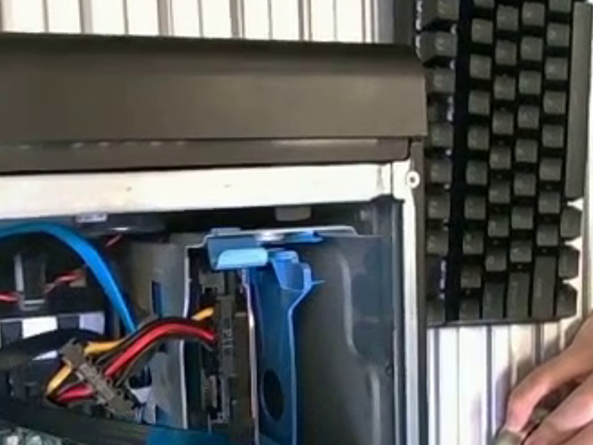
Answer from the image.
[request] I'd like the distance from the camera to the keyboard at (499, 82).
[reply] approx. 41.7 centimetres
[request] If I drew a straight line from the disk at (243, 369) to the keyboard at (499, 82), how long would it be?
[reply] approx. 26.3 centimetres
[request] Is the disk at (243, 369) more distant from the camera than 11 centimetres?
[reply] yes
